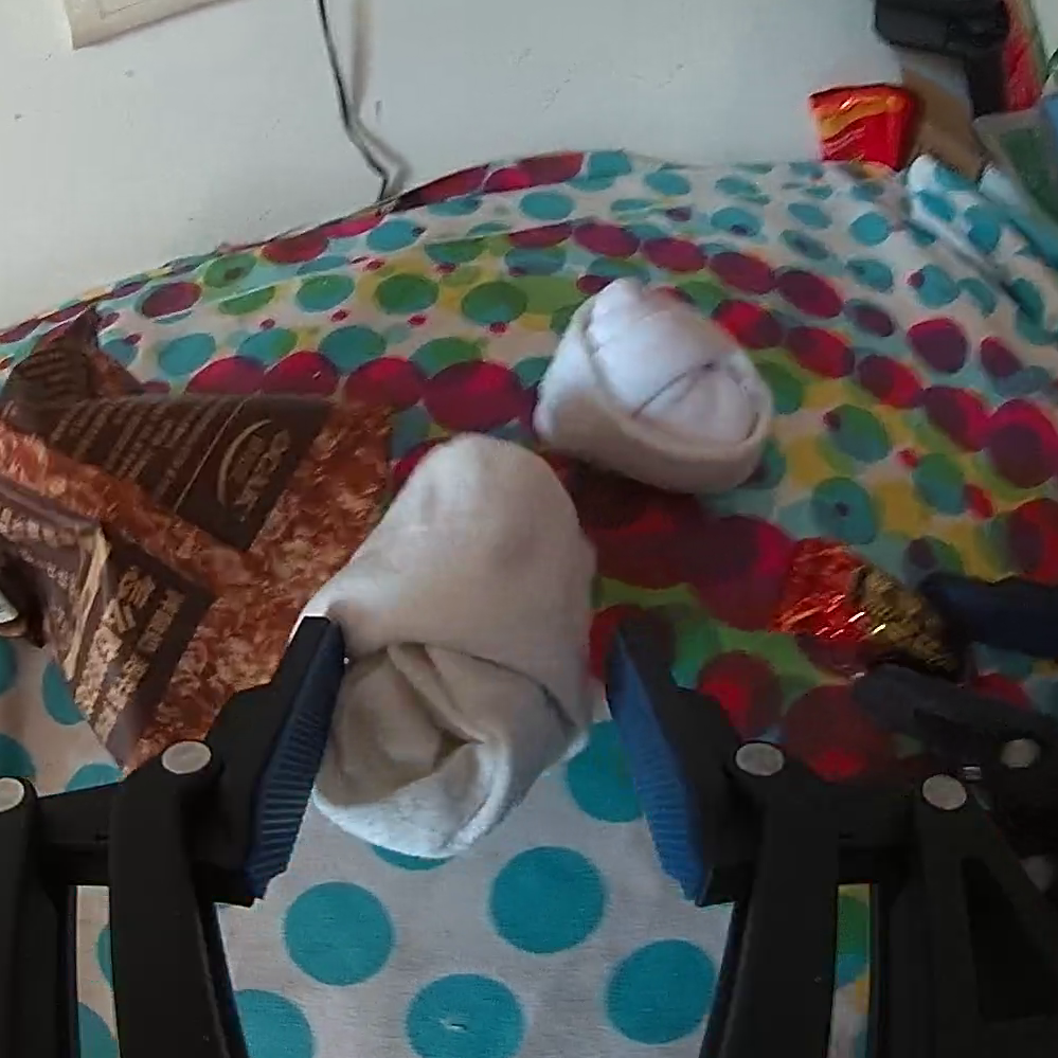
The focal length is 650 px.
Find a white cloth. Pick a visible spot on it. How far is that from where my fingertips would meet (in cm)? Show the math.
Where the fingertips would meet: at (470, 627), depth: about 13.1 cm
White cloth: at (462, 604), depth: about 11.2 cm
Forward = object depth - fingertip depth = 11.2 - 13.1 = -1.9 cm
Right of the fingertips: about -0.1 cm
Down from the fingertips: about -0.9 cm
Straight-line distance = sqrt(forward^2 + right^2 + down^2) = sqrt((-1.9)^2 + (-0.1)^2 + (-0.9)^2) = 2.1 cm
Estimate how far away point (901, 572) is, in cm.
15.7
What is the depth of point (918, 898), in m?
0.047
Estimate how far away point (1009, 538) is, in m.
0.156
